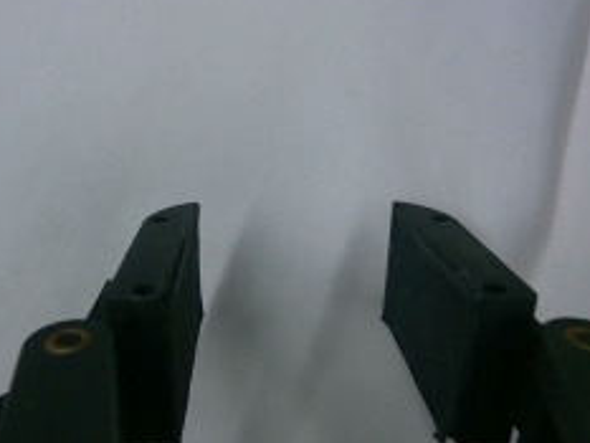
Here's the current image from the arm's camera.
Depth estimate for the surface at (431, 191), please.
10.5 centimetres
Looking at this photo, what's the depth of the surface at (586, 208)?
11.7 centimetres
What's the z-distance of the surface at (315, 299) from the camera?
9.7 centimetres
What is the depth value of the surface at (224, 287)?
10.1 centimetres
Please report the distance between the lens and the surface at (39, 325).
10.6 centimetres
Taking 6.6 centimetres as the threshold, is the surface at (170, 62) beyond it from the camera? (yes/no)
yes
